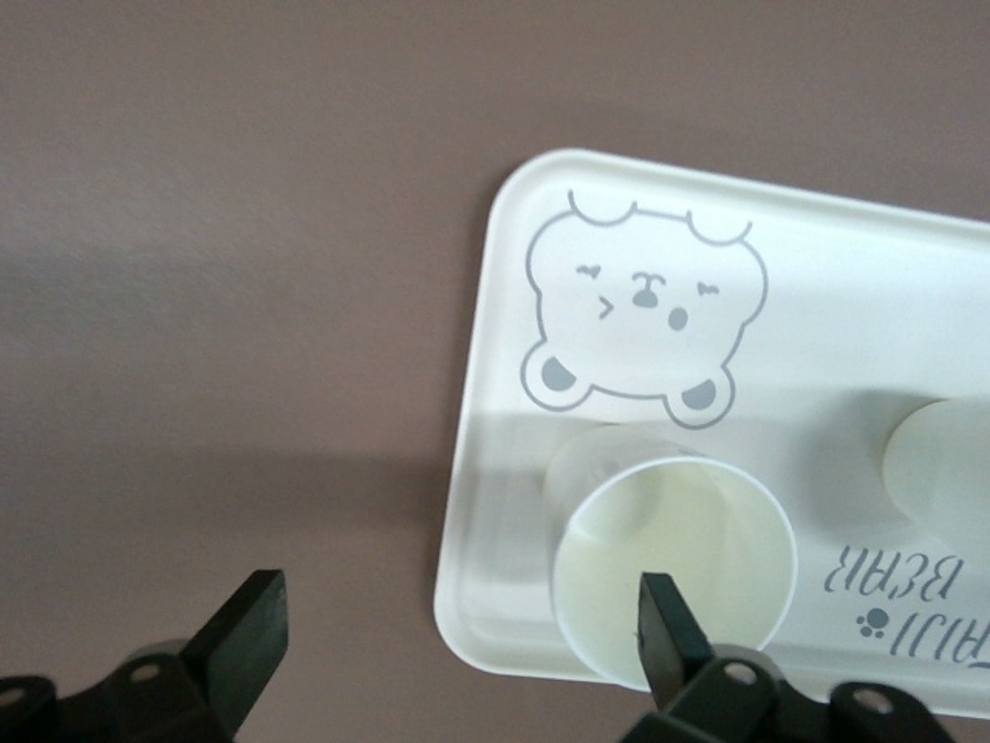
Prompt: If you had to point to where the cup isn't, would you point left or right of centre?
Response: left

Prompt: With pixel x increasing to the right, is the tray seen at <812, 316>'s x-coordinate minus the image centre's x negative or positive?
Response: positive

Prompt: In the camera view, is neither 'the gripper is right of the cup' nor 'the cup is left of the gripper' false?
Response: no

